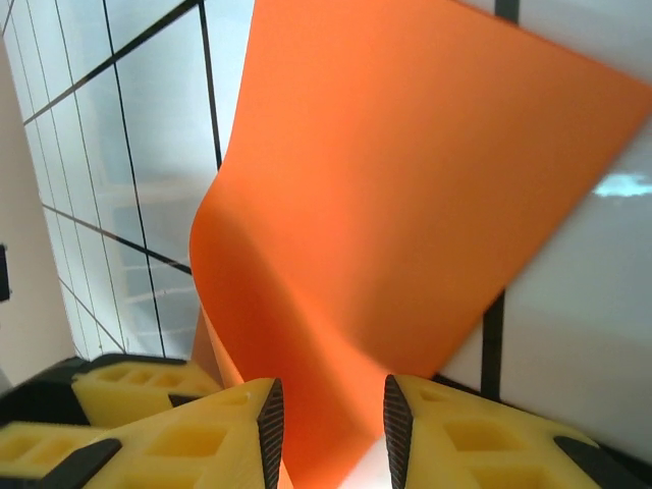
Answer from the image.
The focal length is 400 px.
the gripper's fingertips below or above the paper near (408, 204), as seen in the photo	Below.
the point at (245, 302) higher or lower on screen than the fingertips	Higher.
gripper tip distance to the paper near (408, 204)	1.9 in.
